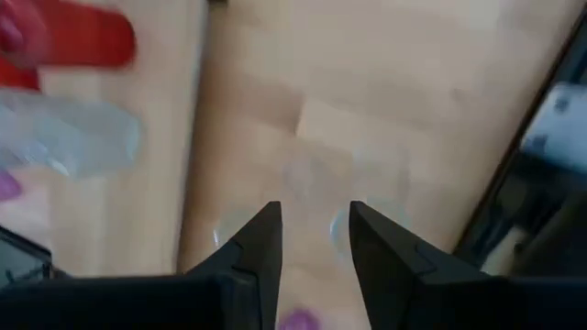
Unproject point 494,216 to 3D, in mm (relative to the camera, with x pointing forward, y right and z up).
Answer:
(267, 183, -48)

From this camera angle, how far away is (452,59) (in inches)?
10.18

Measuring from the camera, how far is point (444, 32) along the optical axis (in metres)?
0.26

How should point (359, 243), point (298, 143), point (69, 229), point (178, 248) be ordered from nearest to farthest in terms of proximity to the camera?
1. point (359, 243)
2. point (298, 143)
3. point (178, 248)
4. point (69, 229)

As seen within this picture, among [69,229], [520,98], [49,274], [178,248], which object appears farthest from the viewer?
[49,274]

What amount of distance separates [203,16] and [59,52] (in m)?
0.12

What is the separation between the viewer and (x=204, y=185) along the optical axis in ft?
1.24

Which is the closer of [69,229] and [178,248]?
[178,248]

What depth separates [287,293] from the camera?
0.39 m

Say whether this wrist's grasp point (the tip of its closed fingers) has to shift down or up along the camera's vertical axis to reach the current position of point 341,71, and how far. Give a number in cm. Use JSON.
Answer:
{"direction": "up", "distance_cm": 10.7}

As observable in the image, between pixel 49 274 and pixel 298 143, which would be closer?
pixel 298 143

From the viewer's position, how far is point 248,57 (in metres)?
0.31

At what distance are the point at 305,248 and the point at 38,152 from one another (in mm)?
283

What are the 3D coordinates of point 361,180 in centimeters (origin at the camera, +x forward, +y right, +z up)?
(31.5, 7.3, -1.7)

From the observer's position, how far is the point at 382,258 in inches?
3.34

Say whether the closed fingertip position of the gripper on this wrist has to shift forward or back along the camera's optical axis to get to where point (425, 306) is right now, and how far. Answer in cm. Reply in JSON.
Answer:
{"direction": "back", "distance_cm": 4.5}

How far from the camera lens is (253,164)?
348mm

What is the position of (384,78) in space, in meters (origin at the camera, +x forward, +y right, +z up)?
(0.280, 0.087, 0.080)

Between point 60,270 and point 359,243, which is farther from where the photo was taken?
point 60,270

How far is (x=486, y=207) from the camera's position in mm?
270

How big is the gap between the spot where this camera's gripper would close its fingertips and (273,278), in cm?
3.5

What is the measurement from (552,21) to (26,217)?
29.57 inches

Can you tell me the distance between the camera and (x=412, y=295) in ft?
0.23

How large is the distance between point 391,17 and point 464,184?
170 mm

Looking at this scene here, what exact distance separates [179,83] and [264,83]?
8.6 centimetres

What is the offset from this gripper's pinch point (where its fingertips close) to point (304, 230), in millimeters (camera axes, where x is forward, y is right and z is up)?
(244, 3, -61)

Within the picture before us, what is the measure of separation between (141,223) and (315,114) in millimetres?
249
